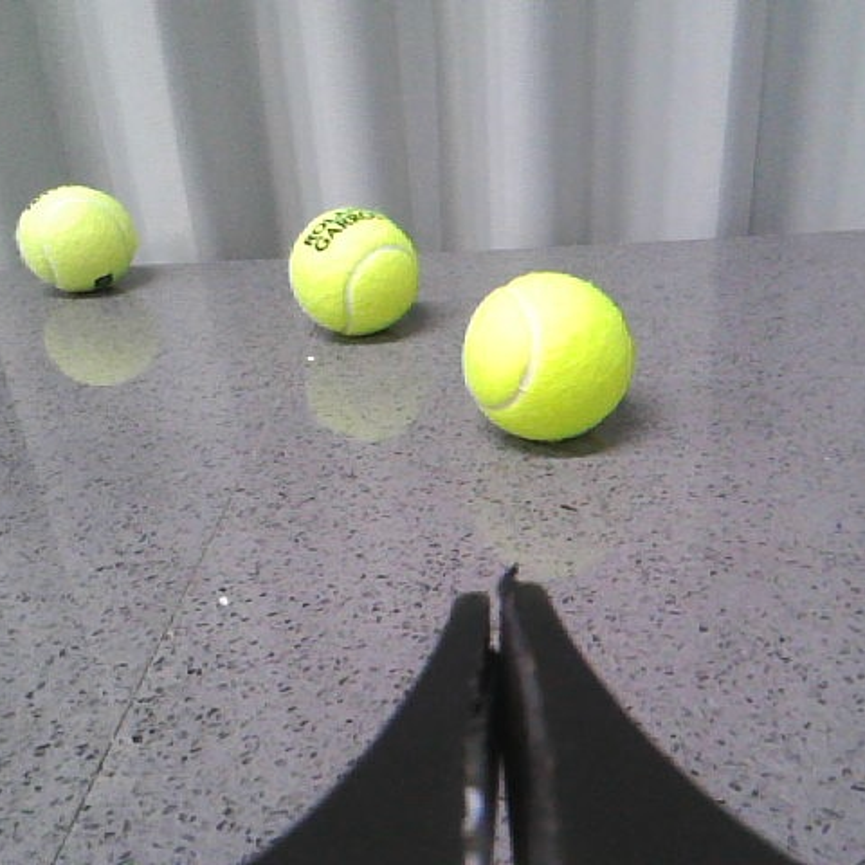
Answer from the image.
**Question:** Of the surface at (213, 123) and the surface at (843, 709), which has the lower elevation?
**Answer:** surface at (843, 709)

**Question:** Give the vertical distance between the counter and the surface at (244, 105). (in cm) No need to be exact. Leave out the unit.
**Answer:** 10

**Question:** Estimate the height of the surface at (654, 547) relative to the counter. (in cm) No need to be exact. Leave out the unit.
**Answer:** 0

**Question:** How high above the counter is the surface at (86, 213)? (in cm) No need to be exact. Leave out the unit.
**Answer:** 5

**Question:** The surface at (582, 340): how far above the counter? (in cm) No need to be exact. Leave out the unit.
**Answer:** 5

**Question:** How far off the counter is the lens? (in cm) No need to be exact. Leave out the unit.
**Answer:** 16

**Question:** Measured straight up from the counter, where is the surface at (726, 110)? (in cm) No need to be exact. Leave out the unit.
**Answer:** 9

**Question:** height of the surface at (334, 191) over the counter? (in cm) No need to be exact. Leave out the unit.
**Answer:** 4

